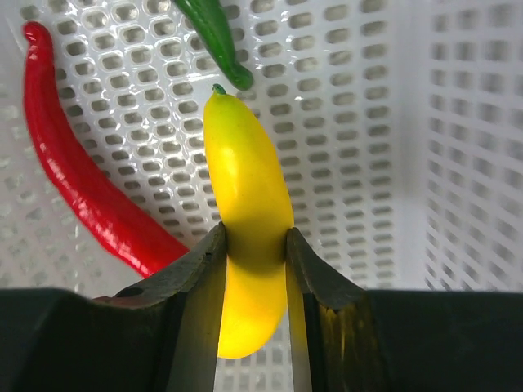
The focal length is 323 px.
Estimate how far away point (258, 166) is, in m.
0.13
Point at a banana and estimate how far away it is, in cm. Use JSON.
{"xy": [245, 163], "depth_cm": 12.5}
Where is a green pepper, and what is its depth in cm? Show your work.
Location: (214, 36)
Edges: (205, 48), (231, 30)
Size in the image = √((231 - 205)² + (48 - 30)²) = 32 px
True size ≈ 1.3 cm
Distance = focal length · true size / size in the image = 323 · 1.3 / 32 = 13.1 cm
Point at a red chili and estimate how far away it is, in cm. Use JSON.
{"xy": [81, 179], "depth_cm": 17.0}
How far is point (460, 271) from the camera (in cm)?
15.3
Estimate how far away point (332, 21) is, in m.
0.15
